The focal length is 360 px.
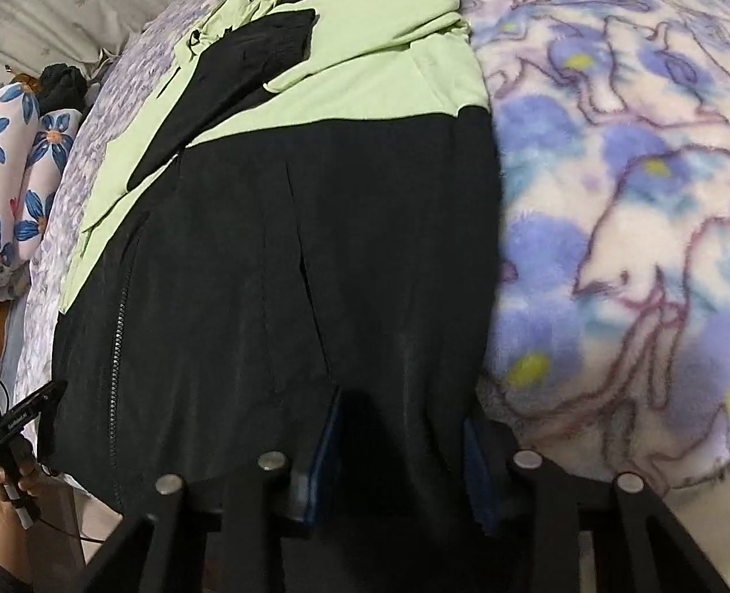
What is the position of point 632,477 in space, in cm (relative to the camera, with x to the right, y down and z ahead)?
(6.2, 4.3, 5.8)

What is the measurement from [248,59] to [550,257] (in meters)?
0.34

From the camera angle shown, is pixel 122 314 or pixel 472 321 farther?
pixel 122 314

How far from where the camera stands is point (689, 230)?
8.4 centimetres

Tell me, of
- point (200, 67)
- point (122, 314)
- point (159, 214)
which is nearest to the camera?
point (122, 314)

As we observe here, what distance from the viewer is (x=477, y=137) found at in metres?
0.14

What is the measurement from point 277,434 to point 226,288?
0.09 m

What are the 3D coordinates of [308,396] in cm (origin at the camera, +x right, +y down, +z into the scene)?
(-2.3, 3.9, 13.4)

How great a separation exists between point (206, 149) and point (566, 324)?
29.7 centimetres

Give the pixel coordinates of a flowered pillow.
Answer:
(8, 174)

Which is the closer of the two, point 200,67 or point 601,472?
point 601,472

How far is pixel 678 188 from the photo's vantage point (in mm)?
91

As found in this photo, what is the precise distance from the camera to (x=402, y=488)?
0.347ft

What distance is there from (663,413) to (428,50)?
227 millimetres

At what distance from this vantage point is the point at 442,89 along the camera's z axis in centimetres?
16.3

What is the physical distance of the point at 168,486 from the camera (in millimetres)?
65

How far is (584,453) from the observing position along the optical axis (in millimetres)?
87

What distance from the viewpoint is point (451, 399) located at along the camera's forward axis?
0.11m
